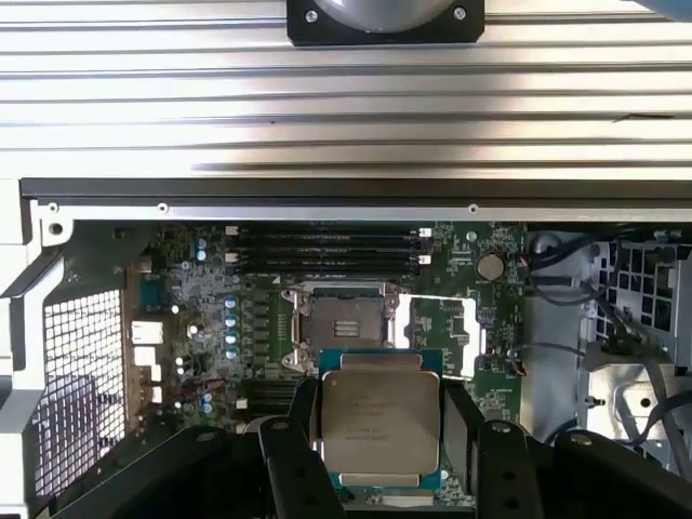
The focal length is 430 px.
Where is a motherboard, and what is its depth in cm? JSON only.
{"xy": [257, 296], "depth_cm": 34.1}
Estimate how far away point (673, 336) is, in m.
0.268
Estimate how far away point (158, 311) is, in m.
0.337
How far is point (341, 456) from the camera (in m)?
0.156
